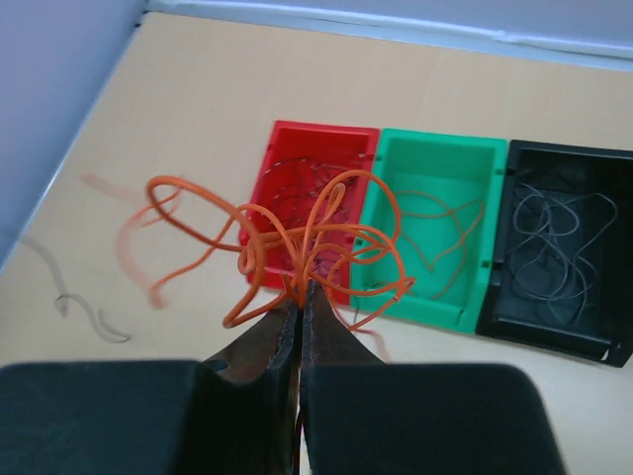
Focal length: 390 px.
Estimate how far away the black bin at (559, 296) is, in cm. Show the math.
True size ≈ 17.9 cm
Edges: (553, 349), (589, 149)
Size in the image = √((589 − 553)² + (349 − 149)²) = 203 px
Distance from the camera = focal length × true size ÷ size in the image = 390 × 17.9 ÷ 203 = 34.4 cm
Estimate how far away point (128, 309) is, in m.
0.503
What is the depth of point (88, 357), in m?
0.497
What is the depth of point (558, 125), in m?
0.432
